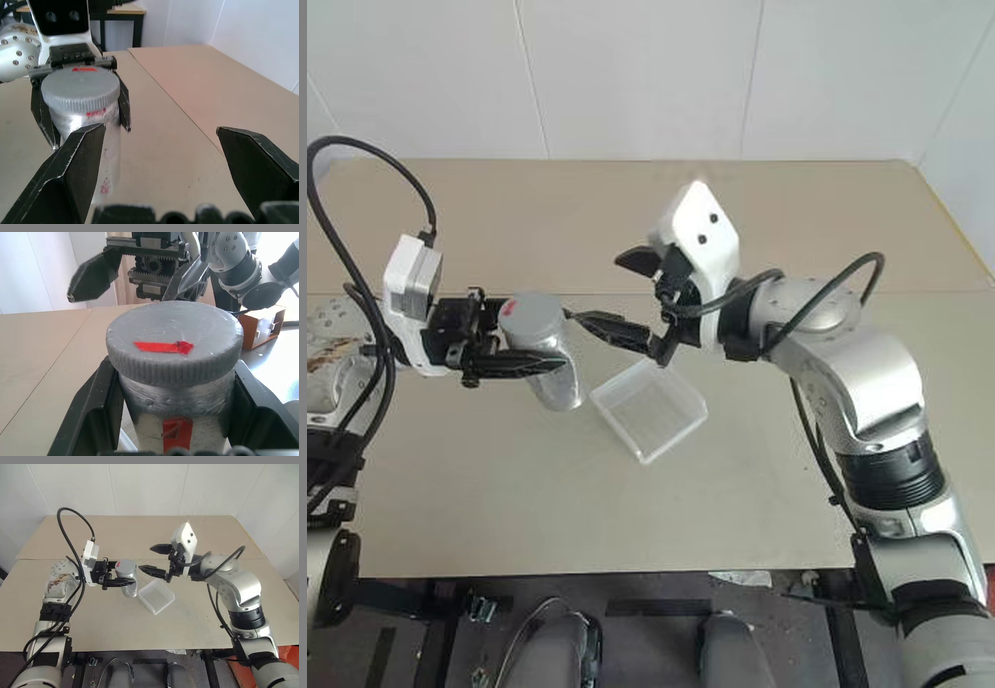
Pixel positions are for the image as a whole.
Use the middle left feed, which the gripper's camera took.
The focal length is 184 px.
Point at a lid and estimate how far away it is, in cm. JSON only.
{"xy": [174, 344], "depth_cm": 5.9}
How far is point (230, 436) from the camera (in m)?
0.074
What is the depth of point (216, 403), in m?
0.063
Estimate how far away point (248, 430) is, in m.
0.063
